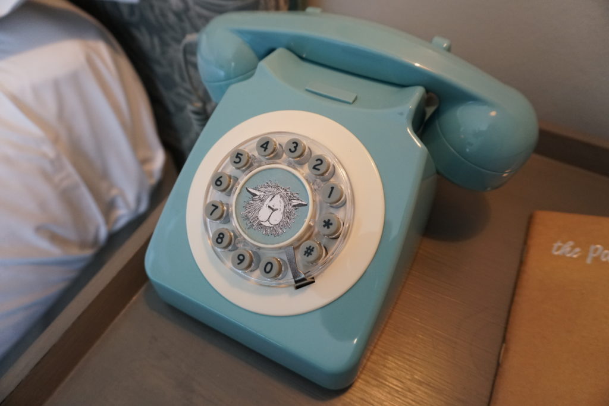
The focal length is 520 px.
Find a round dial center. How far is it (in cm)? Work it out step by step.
Pixel: (273, 205)
Opposite edges: (255, 244), (290, 168)
Apparent size = √((290 - 255)² + (244 - 168)²) = 84 px
Actual size ≈ 5.3 cm
Depth = focal length × actual size / apparent size = 520 × 5.3 / 84 = 32.8 cm
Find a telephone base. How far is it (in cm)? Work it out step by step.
Pixel: (338, 290)
Opposite edges: (257, 351), (355, 76)
Apparent size = √((355 - 257)² + (351 - 76)²) = 292 px
Actual size ≈ 18.3 cm
Depth = focal length × actual size / apparent size = 520 × 18.3 / 292 = 32.6 cm
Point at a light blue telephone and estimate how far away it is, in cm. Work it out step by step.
Pixel: (322, 179)
Opposite edges: (209, 322), (435, 39)
Apparent size = √((435 - 209)² + (322 - 39)²) = 362 px
Actual size ≈ 23.0 cm
Depth = focal length × actual size / apparent size = 520 × 23.0 / 362 = 33.0 cm
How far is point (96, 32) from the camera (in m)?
0.438
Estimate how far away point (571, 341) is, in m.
0.322
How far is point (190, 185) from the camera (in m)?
0.359
